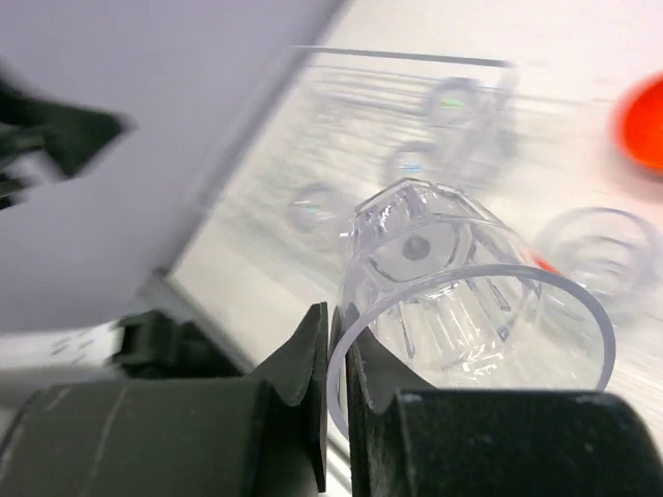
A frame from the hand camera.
Which sits in front relative to the camera, the surface at column 304, row 149 or the surface at column 571, row 263?
Answer:
surface at column 571, row 263
From this vantage point, how far off is the surface at column 87, row 413, in cm?
Answer:
3.3
Depth check: which is nearer the camera, the surface at column 209, row 175 or the surface at column 574, row 44?
Answer:
surface at column 574, row 44
Depth to the surface at column 555, row 78, please. Report lengths in cm.
Answer:
50.2
